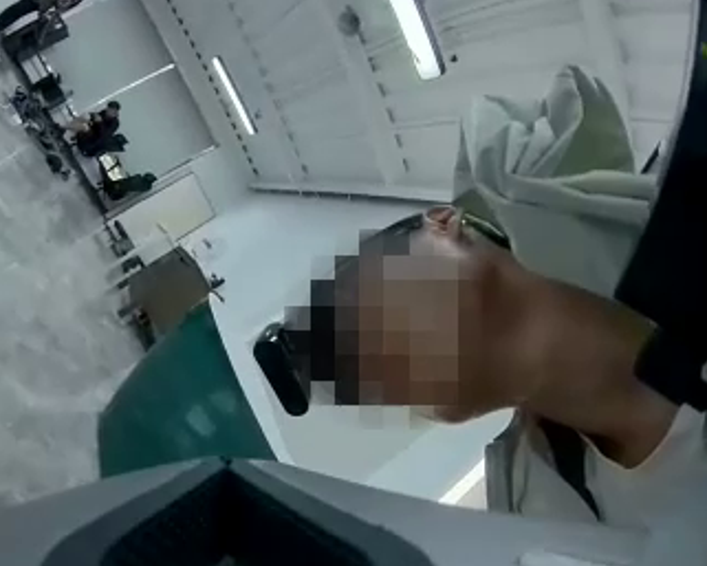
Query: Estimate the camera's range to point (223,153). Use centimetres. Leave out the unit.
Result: 563
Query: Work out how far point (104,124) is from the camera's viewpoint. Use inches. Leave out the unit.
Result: 164
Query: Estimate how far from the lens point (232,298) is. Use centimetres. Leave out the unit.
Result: 309
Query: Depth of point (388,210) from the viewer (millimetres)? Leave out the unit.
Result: 3843
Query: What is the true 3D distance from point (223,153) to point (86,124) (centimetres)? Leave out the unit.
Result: 251
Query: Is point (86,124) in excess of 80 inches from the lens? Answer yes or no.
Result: yes
